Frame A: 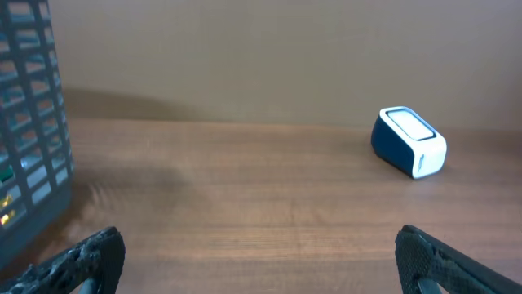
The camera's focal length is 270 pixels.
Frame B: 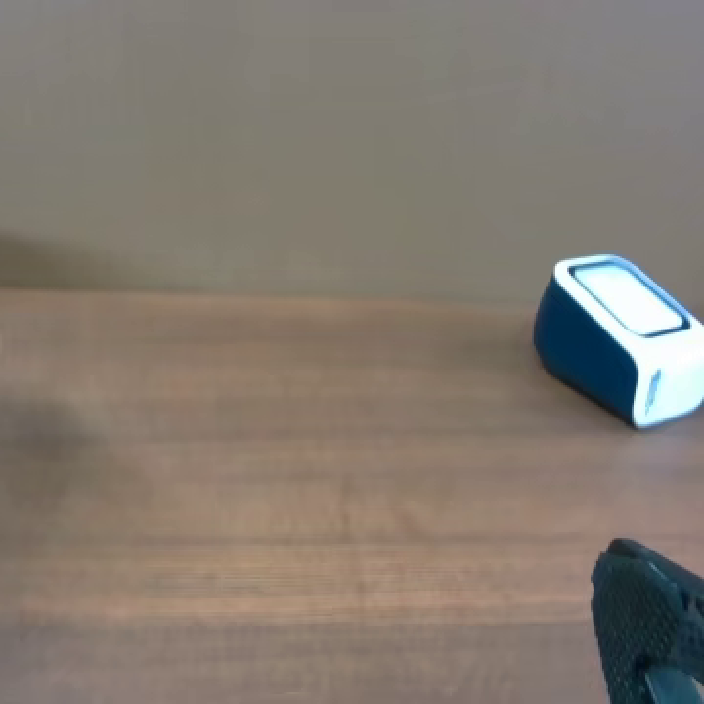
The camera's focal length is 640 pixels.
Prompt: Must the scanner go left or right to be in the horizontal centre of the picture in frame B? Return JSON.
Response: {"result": "left"}

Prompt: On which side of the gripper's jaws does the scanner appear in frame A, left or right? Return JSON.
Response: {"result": "right"}

